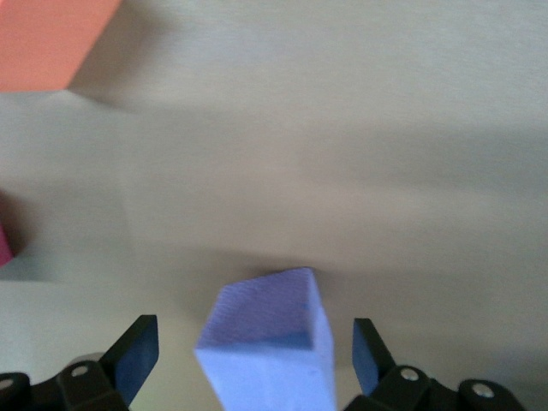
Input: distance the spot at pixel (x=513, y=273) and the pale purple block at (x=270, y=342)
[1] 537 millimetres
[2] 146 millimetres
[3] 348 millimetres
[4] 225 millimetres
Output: [2] 146 millimetres
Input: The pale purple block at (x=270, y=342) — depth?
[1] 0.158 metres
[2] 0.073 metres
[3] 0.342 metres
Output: [1] 0.158 metres
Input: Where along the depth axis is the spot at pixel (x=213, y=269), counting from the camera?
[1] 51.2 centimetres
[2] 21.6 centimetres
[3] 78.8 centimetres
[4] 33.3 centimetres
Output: [2] 21.6 centimetres
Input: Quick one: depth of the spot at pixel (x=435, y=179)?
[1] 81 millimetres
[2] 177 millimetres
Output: [2] 177 millimetres
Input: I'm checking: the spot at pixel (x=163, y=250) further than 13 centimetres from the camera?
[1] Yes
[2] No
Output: [1] Yes
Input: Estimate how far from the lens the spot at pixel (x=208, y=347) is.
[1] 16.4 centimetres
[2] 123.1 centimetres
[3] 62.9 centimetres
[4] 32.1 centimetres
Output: [1] 16.4 centimetres
